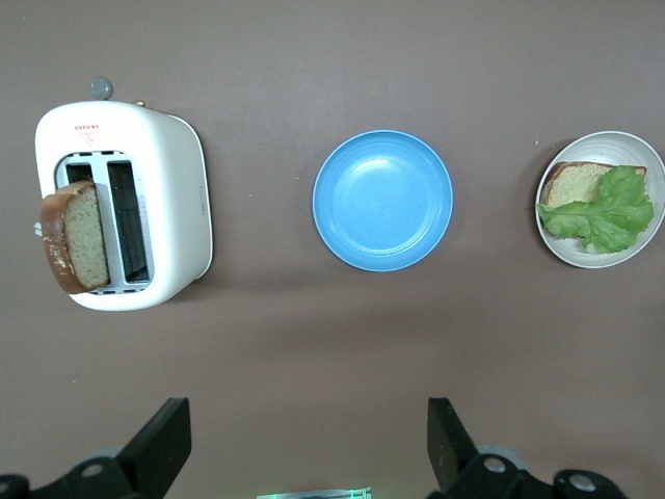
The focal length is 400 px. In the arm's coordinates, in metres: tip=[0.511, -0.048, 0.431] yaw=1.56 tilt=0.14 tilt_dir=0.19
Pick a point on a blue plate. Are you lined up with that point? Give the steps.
Blue plate: at (381, 200)
Where the gripper would land: (320, 233)
Gap right in the image ≈ 0.090 m
Gap up in the image ≈ 0.044 m
Image right, in the arm's axes = (cos(yaw), sin(yaw)) = (cos(1.56), sin(1.56)) = (0.011, 1.000)
Image up, in the arm's axes = (-sin(yaw), cos(yaw)) = (-1.000, 0.011)
Move = gap right × image right + gap up × image up = 0.090 × (0.011, 1.000) + 0.044 × (-1.000, 0.011) = (-0.043, 0.090) m
Goal = tip + move = (0.511, -0.048) + (-0.043, 0.090) = (0.468, 0.042) m
Distance to move = √((-0.043)² + 0.090²) = 0.100 m
Lined up (within 0.02 m)? 0.100 ≥ 0.02, so no
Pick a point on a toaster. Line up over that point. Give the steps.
Toaster: at (139, 153)
Where the gripper would land: (320, 233)
Gap right in the image ≈ -0.181 m
Gap up in the image ≈ 0.111 m
Image right, in the arm's axes = (cos(yaw), sin(yaw)) = (cos(1.56), sin(1.56)) = (0.011, 1.000)
Image up, in the arm's axes = (-sin(yaw), cos(yaw)) = (-1.000, 0.011)
Move = gap right × image right + gap up × image up = -0.181 × (0.011, 1.000) + 0.111 × (-1.000, 0.011) = (-0.113, -0.180) m
Goal = tip + move = (0.511, -0.048) + (-0.113, -0.180) = (0.398, -0.228) m
Distance to move = √((-0.113)² + (-0.180)²) = 0.213 m
Lined up before the move (within 0.02 m)? 0.213 ≥ 0.02, so no
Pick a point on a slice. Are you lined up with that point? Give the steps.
Slice: at (73, 236)
Where the gripper would land: (320, 233)
Gap right in the image ≈ -0.228 m
Gap up in the image ≈ 0.035 m
Image right, in the arm's axes = (cos(yaw), sin(yaw)) = (cos(1.56), sin(1.56)) = (0.011, 1.000)
Image up, in the arm's axes = (-sin(yaw), cos(yaw)) = (-1.000, 0.011)
Move = gap right × image right + gap up × image up = -0.228 × (0.011, 1.000) + 0.035 × (-1.000, 0.011) = (-0.038, -0.228) m
Goal = tip + move = (0.511, -0.048) + (-0.038, -0.228) = (0.473, -0.276) m
Distance to move = √((-0.038)² + (-0.228)²) = 0.231 m
Lined up (within 0.02 m)? 0.231 ≥ 0.02, so no
